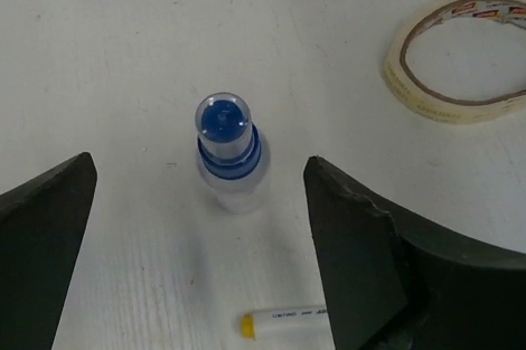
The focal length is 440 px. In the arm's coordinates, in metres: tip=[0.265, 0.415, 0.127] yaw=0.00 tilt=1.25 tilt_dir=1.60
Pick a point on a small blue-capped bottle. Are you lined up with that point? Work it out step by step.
Small blue-capped bottle: pixel (233, 150)
Going straight down, the gripper lands at: (203, 176)
Gap right in the image: about 0.012 m
Gap up in the image: about 0.003 m
Image right, in the arm's axes = (cos(yaw), sin(yaw)) = (cos(0.00), sin(0.00)) = (1.000, 0.000)
Image up, in the arm's axes = (-sin(yaw), cos(yaw)) = (0.000, 1.000)
Move = gap right * image right + gap up * image up = 0.012 * (1.000, 0.000) + 0.003 * (0.000, 1.000) = (0.012, 0.003) m
Target = tip + move = (0.265, 0.415) + (0.012, 0.003) = (0.277, 0.418) m
Distance to move = sqrt(0.012^2 + 0.003^2) = 0.012 m
Lined up (within 0.02 m)? 0.012 < 0.02, so yes
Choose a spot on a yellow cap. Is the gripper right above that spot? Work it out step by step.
Yellow cap: pixel (247, 323)
Going straight down, the gripper lands at: (203, 176)
Gap right in the image: about 0.014 m
Gap up in the image: about -0.057 m
Image right, in the arm's axes = (cos(yaw), sin(yaw)) = (cos(0.00), sin(0.00)) = (1.000, 0.000)
Image up, in the arm's axes = (-sin(yaw), cos(yaw)) = (0.000, 1.000)
Move = gap right * image right + gap up * image up = 0.014 * (1.000, 0.000) + (-0.057) * (0.000, 1.000) = (0.014, -0.057) m
Target = tip + move = (0.265, 0.415) + (0.014, -0.057) = (0.279, 0.358) m
Distance to move = sqrt(0.014^2 + (-0.057)^2) = 0.059 m
Lined up (within 0.02 m)? 0.059 >= 0.02, so no
